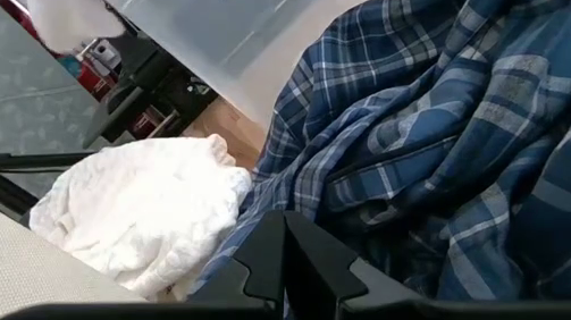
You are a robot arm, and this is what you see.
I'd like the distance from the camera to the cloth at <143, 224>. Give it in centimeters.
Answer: 34.0 cm
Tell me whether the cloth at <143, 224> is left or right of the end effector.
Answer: Left
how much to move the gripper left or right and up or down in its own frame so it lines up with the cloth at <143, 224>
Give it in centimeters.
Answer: 10.7 cm to the left, then 11.6 cm down
